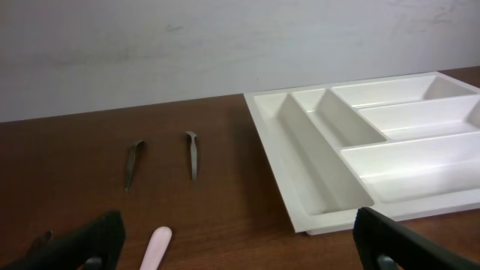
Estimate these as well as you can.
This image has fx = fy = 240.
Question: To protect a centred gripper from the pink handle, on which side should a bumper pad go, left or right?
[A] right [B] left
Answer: [B] left

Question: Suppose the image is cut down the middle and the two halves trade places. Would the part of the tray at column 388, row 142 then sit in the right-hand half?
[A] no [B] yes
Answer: [A] no

